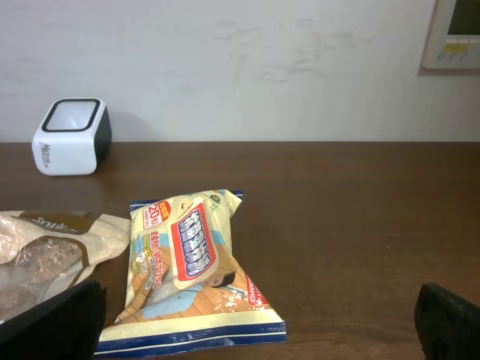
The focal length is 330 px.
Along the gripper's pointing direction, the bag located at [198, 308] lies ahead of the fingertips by 4.0 in.
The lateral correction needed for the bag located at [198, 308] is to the left.
